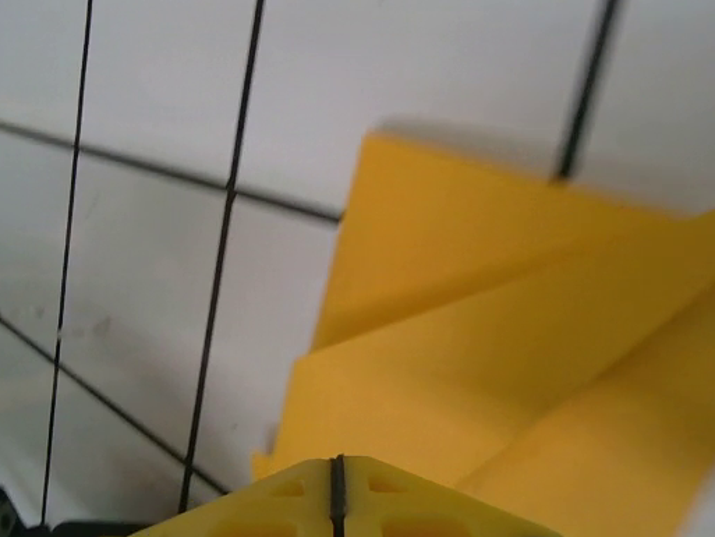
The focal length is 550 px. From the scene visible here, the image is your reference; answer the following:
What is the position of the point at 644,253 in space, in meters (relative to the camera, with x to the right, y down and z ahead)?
(0.055, -0.003, 0.108)

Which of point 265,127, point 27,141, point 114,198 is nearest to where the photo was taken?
point 265,127

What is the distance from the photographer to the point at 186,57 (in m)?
0.186

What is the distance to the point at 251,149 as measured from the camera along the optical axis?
0.170m

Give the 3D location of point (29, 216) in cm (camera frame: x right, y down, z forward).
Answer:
(-15.8, -2.5, 25.6)

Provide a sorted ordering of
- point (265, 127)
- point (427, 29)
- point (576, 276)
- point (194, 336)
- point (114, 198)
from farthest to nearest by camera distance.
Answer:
point (114, 198) → point (194, 336) → point (265, 127) → point (427, 29) → point (576, 276)

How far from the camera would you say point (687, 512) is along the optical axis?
10.7 cm

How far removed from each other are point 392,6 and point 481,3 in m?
0.024

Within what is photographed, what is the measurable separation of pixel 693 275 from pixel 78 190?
22.4cm

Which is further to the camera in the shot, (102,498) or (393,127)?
(102,498)

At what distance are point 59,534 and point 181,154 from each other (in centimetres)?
13.0

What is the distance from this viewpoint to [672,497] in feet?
0.355

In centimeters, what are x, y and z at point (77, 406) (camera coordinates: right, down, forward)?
(-12.6, 6.2, 23.9)

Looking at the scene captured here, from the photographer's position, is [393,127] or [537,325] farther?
[393,127]

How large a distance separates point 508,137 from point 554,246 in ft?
0.086

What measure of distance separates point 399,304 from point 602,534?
2.63 inches

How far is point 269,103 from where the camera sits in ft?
0.540

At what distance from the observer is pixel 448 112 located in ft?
0.434

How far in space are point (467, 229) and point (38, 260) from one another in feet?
0.710

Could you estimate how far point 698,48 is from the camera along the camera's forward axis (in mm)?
104

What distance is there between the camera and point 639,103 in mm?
110

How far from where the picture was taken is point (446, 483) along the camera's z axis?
0.428 ft

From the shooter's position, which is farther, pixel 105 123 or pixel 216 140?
pixel 105 123
